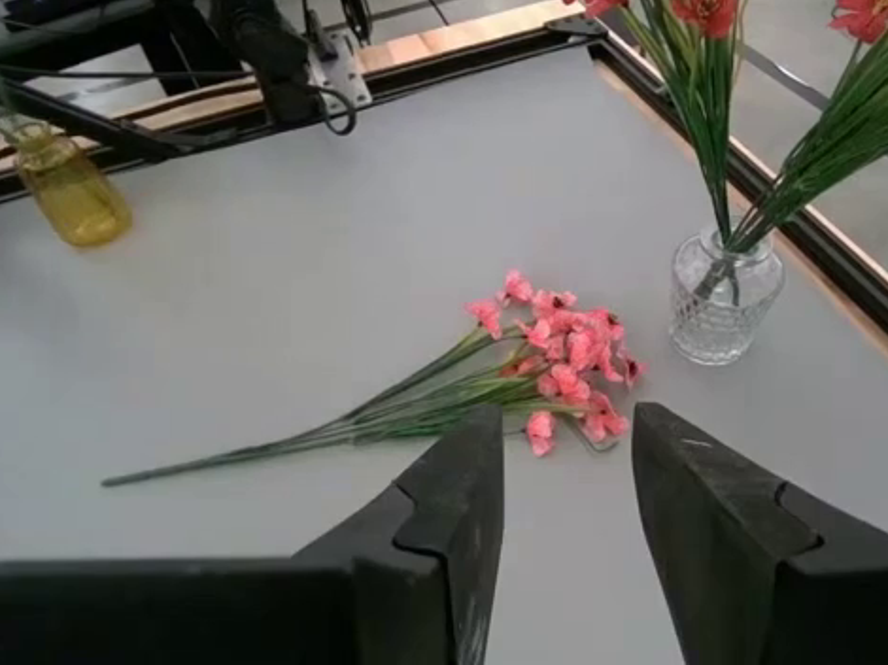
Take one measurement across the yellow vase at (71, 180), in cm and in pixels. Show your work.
Real size ≈ 6.3 cm
Edges: (40, 207), (91, 163)
Size in the image = √((91 − 40)² + (207 − 163)²) = 67 px
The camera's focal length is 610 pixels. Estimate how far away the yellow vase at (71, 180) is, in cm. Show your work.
Distance from the camera = focal length × real size / size in the image = 610 × 6.3 / 67 = 57.4 cm
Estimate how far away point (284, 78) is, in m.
0.645
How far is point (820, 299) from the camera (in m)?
0.502
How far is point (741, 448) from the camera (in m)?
0.420
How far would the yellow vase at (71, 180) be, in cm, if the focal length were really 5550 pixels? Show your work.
Distance from the camera = focal length × real size / size in the image = 5550 × 6.3 / 67 = 521.9 cm
